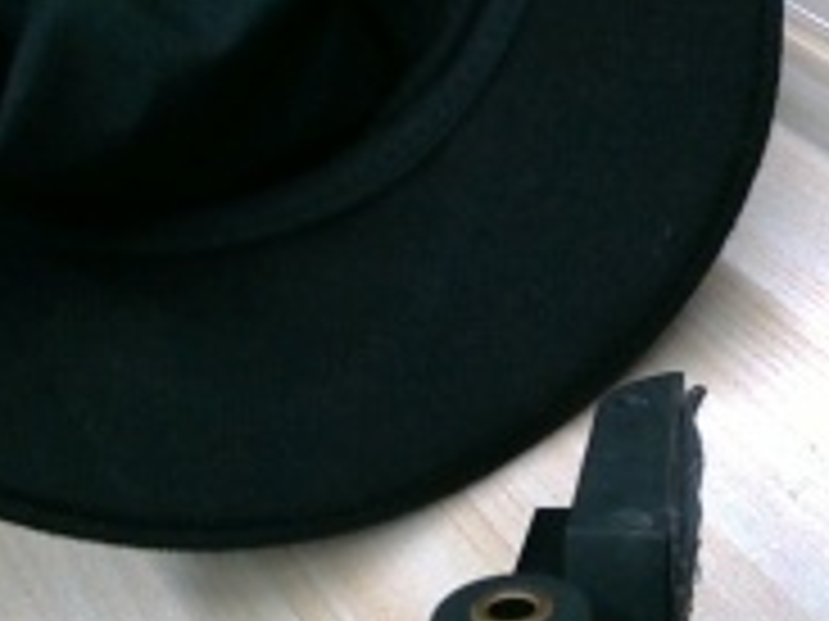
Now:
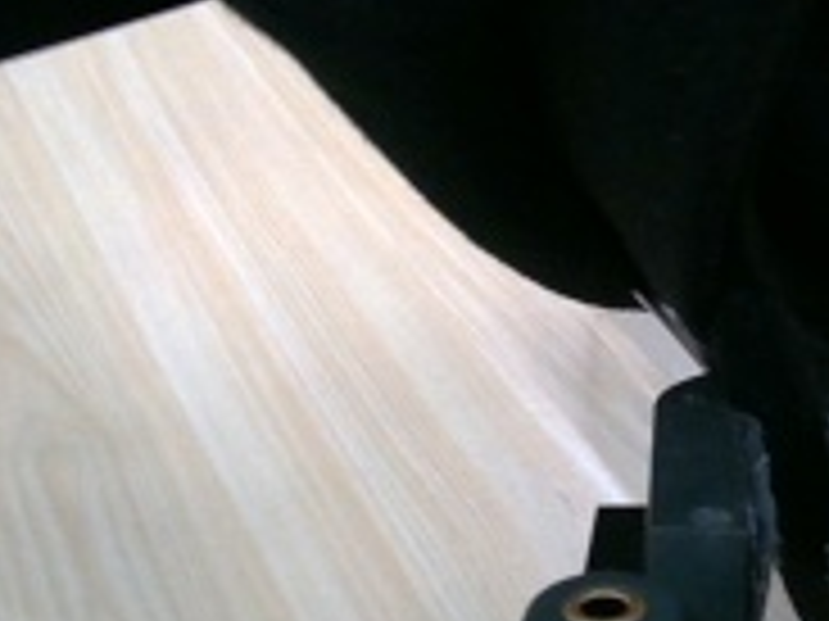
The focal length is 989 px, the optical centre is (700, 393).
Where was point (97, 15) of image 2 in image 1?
out of view
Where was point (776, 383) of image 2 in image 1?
moved
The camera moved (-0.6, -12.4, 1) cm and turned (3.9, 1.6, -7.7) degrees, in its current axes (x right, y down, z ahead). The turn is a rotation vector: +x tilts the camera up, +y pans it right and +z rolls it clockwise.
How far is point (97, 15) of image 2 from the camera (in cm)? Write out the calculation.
Same point in image 1: out of view, so can't triangulate
Depth ≈ 42.0 cm
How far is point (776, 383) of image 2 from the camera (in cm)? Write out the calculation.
Same point in image 1: it moved, so can't triangulate
Depth ≈ 9.9 cm
